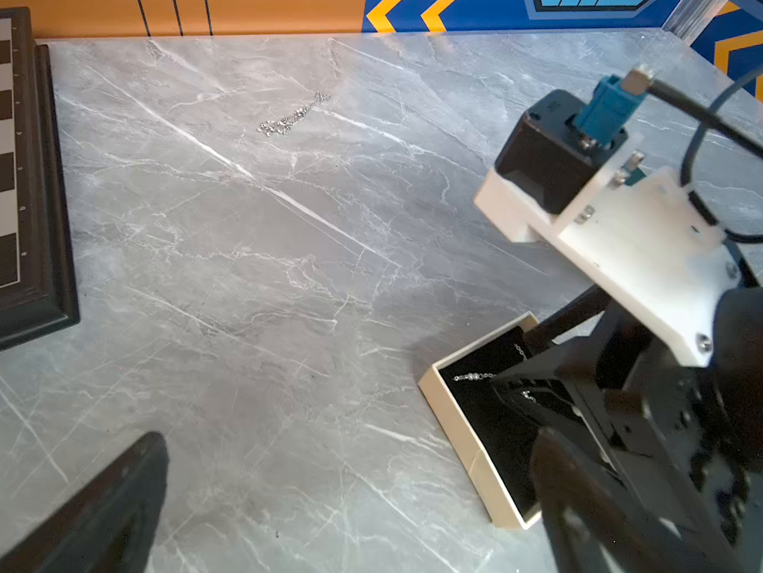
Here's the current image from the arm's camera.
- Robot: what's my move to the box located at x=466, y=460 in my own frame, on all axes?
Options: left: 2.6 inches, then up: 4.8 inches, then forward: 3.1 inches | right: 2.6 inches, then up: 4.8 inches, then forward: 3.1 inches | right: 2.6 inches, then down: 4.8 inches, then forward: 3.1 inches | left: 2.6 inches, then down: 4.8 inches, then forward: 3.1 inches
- right: 2.6 inches, then down: 4.8 inches, then forward: 3.1 inches
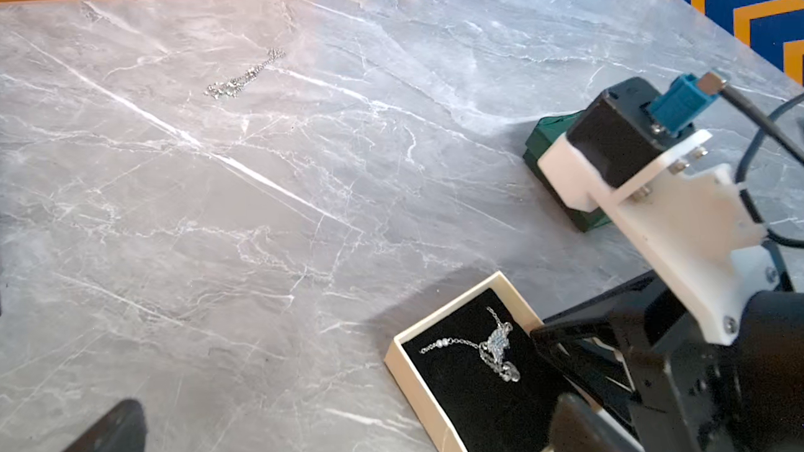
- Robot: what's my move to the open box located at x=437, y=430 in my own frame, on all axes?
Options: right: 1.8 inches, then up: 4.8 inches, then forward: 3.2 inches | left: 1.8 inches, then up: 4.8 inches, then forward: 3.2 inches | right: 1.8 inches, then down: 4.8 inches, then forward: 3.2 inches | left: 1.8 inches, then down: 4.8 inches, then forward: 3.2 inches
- right: 1.8 inches, then down: 4.8 inches, then forward: 3.2 inches
